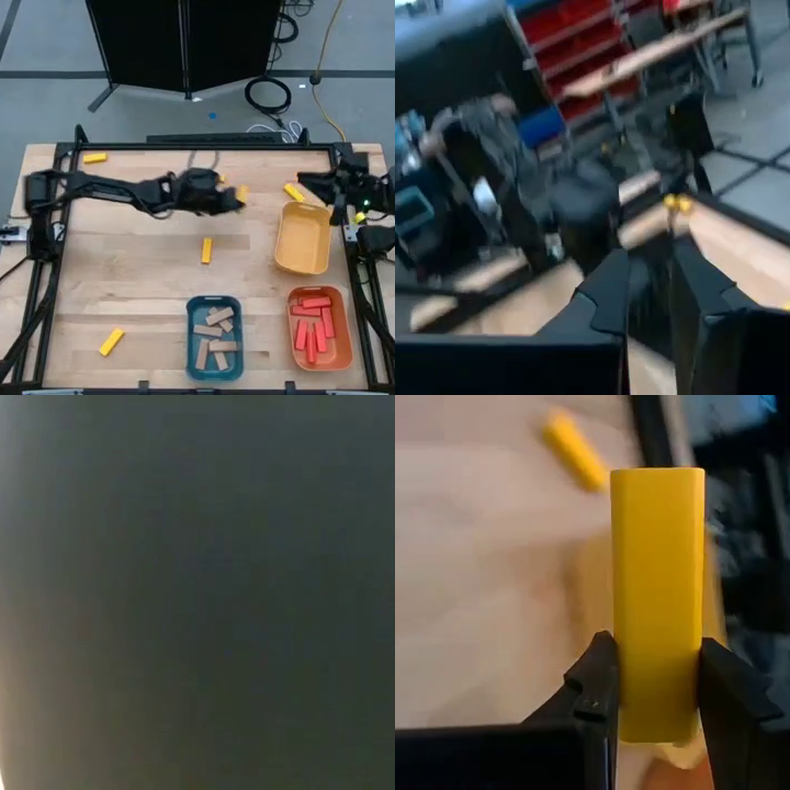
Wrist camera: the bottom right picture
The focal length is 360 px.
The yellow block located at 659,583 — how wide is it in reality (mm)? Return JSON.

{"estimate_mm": 23}

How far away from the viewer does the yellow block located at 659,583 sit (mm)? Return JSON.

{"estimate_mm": 89}

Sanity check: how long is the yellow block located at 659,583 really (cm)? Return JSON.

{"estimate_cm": 6.9}

